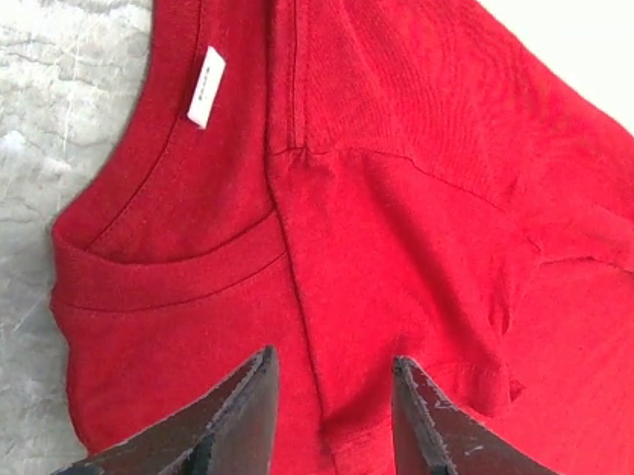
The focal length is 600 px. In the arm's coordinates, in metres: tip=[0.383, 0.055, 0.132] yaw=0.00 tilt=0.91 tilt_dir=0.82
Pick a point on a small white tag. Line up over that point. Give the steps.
Small white tag: at (213, 69)
Spot straight below the gripper: (156, 282)
Gap right in the image ≈ 0.027 m
Gap up in the image ≈ 0.080 m
Image right, in the arm's axes = (cos(yaw), sin(yaw)) = (cos(0.00), sin(0.00)) = (1.000, 0.000)
Image up, in the arm's axes = (-sin(yaw), cos(yaw)) = (0.000, 1.000)
Move = gap right · image right + gap up · image up = 0.027 · (1.000, 0.000) + 0.080 · (0.000, 1.000) = (0.027, 0.080) m
Goal = tip + move = (0.383, 0.055) + (0.027, 0.080) = (0.410, 0.135) m
Distance to move = √(0.027² + 0.080²) = 0.084 m
Lined up before the move (within 0.02 m)? 0.084 ≥ 0.02, so no
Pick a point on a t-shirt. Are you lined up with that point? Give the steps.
T-shirt: at (395, 187)
Spot straight below the gripper: (156, 282)
Gap right in the image ≈ 0.121 m
Gap up in the image ≈ 0.031 m
Image right, in the arm's axes = (cos(yaw), sin(yaw)) = (cos(0.00), sin(0.00)) = (1.000, 0.000)
Image up, in the arm's axes = (-sin(yaw), cos(yaw)) = (0.000, 1.000)
Move = gap right · image right + gap up · image up = 0.121 · (1.000, 0.000) + 0.031 · (0.000, 1.000) = (0.121, 0.031) m
Goal = tip + move = (0.383, 0.055) + (0.121, 0.031) = (0.504, 0.086) m
Distance to move = √(0.121² + 0.031²) = 0.125 m
Lined up (within 0.02 m)? 0.125 ≥ 0.02, so no
